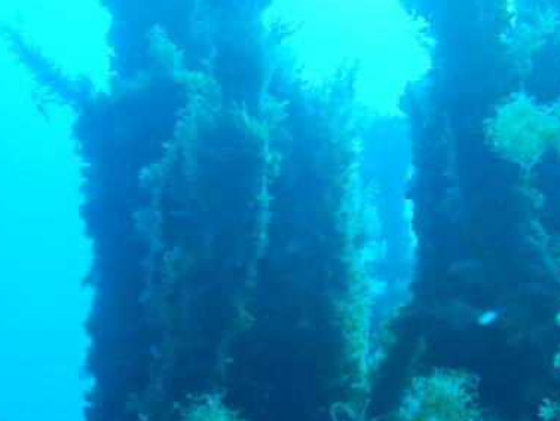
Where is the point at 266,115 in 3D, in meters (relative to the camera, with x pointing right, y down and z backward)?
(-0.30, -1.91, -13.33)

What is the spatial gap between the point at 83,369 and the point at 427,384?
28.0 ft

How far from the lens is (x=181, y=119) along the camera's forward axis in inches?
538

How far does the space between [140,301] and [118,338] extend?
1.05 metres

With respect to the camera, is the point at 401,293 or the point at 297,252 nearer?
the point at 297,252

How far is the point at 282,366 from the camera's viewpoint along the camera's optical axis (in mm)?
12138

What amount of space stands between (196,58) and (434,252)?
771cm

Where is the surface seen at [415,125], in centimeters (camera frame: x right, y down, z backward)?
(292, -175, -1388)

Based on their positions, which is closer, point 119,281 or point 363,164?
point 119,281

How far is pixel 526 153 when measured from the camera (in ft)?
32.7

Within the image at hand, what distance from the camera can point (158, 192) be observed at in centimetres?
1300

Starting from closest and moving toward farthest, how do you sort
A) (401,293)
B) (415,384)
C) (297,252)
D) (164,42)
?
(415,384), (297,252), (164,42), (401,293)

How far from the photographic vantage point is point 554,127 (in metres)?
4.86

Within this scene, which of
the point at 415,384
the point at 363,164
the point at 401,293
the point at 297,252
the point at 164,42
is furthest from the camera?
the point at 363,164

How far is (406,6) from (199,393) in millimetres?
9396

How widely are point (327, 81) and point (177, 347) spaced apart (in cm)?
728

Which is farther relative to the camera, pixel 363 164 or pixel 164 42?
pixel 363 164

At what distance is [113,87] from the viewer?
16.5m

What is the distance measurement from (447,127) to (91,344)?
967cm

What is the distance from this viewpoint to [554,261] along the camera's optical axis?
1145 cm

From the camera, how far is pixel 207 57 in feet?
47.7

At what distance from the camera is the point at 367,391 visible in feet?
39.6

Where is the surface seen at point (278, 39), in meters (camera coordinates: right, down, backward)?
(-0.06, -3.72, -14.53)
